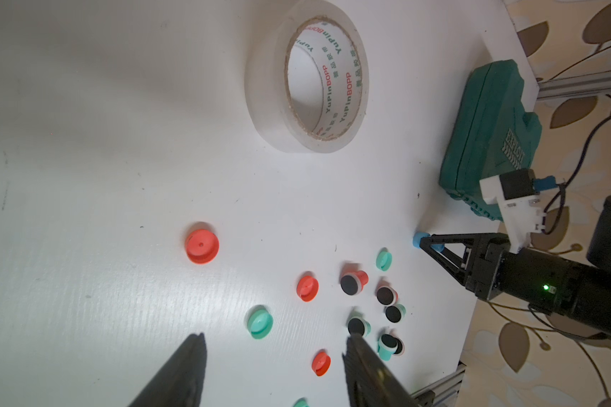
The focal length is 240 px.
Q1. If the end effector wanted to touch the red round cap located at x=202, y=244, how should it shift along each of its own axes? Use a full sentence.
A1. The gripper should go 6.1 cm to the left, 2.2 cm down and 10.1 cm forward.

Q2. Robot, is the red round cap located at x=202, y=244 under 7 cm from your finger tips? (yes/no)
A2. No.

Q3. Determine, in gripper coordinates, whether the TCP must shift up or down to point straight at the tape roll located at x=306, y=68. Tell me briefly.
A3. You'd move up.

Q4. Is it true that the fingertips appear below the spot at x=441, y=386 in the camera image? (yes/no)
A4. No.

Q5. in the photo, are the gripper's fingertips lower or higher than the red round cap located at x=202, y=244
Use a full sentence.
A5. In the photo, the gripper's fingertips appear lower than the red round cap located at x=202, y=244.

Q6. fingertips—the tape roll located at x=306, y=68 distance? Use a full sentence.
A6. From the end effector fingertips to the tape roll located at x=306, y=68 it is 21.8 cm.

